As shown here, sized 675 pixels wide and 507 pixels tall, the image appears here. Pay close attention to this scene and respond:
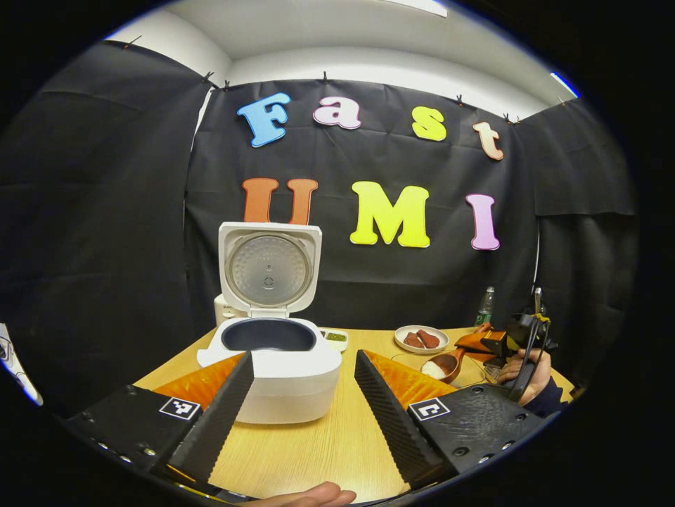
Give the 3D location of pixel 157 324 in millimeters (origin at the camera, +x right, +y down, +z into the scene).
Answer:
(-678, 313, 613)

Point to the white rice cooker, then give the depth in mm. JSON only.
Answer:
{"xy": [272, 365], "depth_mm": 263}

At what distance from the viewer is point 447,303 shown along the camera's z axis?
0.89m

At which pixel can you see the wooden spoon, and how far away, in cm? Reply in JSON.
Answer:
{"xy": [444, 365], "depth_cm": 45.3}

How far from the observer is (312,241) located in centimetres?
48.7

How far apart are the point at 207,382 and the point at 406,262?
875 mm

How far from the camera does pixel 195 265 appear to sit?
0.80m

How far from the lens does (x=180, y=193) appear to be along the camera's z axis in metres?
0.71

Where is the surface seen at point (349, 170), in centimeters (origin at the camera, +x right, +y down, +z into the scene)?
(5.5, -39.0, 87.1)

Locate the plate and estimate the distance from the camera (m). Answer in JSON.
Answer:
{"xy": [420, 339], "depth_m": 0.686}

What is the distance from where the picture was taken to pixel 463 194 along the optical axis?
2.841 ft

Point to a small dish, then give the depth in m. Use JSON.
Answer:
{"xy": [334, 337], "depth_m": 0.678}

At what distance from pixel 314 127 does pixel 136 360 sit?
4.301 ft

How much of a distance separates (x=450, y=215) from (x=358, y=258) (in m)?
0.46

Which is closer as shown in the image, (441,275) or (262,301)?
(262,301)

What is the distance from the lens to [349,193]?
2.876ft

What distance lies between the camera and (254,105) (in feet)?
2.61

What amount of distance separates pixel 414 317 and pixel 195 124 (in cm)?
138.0

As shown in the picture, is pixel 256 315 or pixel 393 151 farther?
pixel 393 151

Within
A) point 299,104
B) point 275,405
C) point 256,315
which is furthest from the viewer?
point 299,104

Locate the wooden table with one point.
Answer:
(313, 443)

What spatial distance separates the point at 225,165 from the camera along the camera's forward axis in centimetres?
80.6
